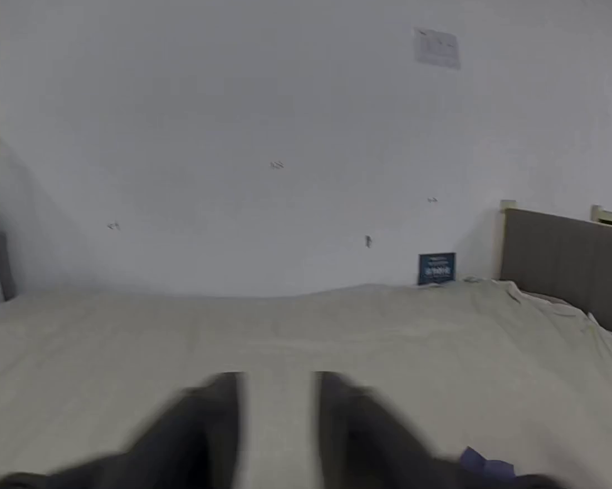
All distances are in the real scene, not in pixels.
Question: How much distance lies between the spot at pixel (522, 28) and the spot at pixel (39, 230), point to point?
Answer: About 244.2 centimeters apart.

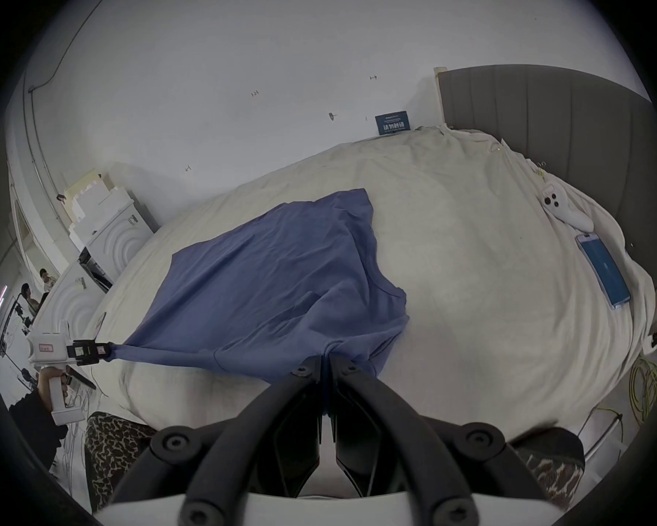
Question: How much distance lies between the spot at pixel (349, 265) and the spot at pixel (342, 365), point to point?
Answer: About 21.8 centimeters apart.

